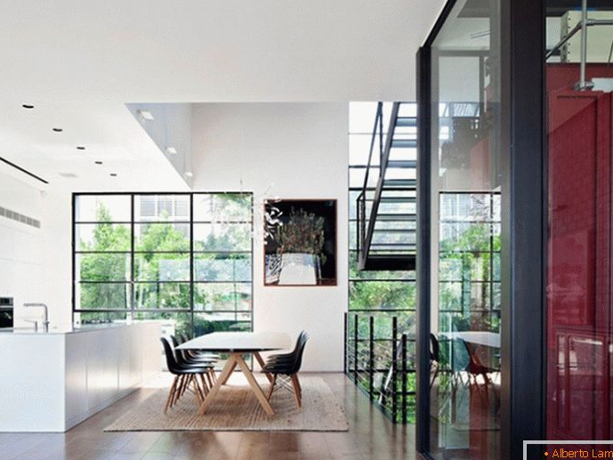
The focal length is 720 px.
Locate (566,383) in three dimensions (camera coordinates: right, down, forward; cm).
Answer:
(107, 63, 303)

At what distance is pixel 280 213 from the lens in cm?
1152

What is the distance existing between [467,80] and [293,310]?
25.4 feet

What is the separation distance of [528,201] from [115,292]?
9.46m

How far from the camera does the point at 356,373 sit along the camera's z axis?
960cm

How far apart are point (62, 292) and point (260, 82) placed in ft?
22.1

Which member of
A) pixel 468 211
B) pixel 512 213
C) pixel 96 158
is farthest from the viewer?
pixel 96 158

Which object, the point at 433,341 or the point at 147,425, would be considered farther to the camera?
the point at 147,425

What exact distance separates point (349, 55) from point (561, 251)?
2.89 m

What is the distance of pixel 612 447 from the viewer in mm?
2949

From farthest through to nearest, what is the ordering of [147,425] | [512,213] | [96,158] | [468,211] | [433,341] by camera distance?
1. [96,158]
2. [147,425]
3. [433,341]
4. [468,211]
5. [512,213]

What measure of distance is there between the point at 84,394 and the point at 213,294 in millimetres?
4867

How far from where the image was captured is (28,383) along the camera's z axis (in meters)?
6.13

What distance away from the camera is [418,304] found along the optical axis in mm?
5107

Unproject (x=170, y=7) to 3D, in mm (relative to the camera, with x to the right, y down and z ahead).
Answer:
(-849, -1387, 4495)

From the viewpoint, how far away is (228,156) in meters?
11.6

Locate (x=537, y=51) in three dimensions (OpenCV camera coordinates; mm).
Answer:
(990, -766, 3145)

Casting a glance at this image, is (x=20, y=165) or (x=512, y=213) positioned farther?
(x=20, y=165)

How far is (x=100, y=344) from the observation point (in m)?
7.48

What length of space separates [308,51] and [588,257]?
2986 mm

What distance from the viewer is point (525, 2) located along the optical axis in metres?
3.17

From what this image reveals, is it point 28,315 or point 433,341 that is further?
point 28,315

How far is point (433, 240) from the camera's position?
4.84 meters
